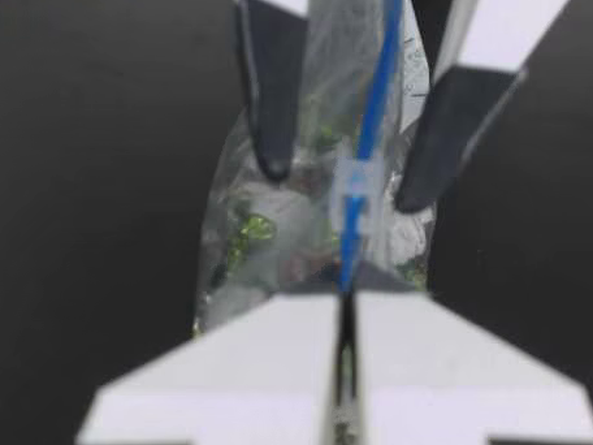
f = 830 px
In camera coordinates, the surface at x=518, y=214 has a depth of 342 mm.
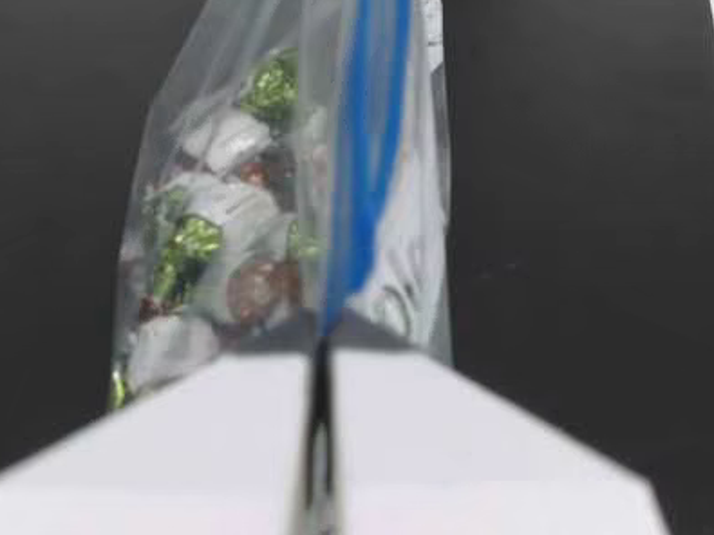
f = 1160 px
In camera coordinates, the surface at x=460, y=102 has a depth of 367 mm.
